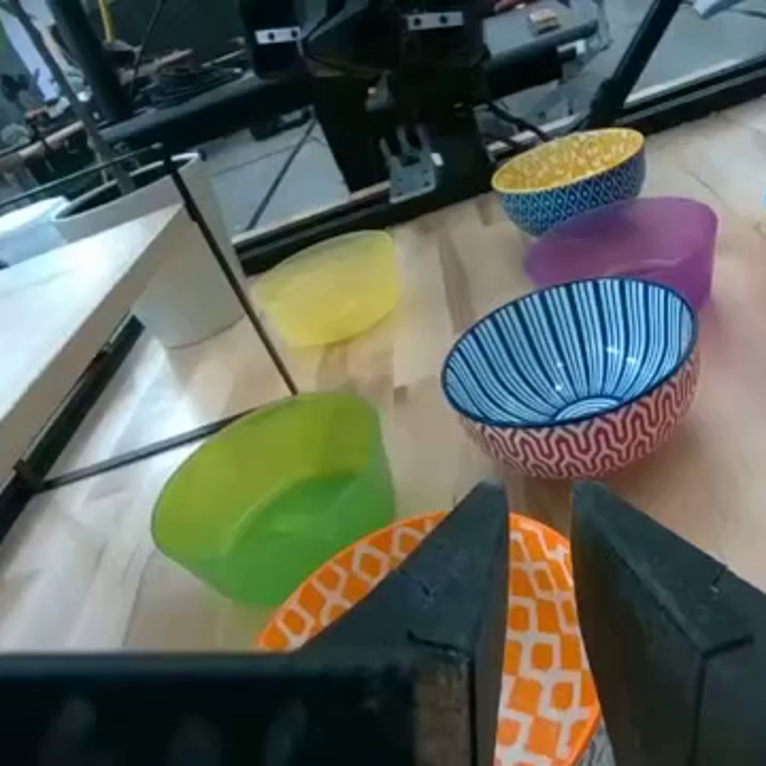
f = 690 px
[request] Distance and direction, both horizontal and vertical, from the gripper's aim to the orange-patterned bowl at (547, 698) in millimeters?
[reply] 12 millimeters to the right and 111 millimeters down
[request] What direction, left or right, puts the gripper in line with the green bowl at (279, 492)?
[reply] left
[request] Along the viewing direction, how far away is the green bowl at (279, 492) in millimeters?
[reply] 391 millimeters
[request] What's the approach-axis offset to the blue-white bowl at (571, 369) from the fingertips in millimeters?
[reply] 252 millimeters
[request] distance left right from fingers to the blue-white bowl at (571, 369) in millimeters?
[reply] 39 millimeters to the right
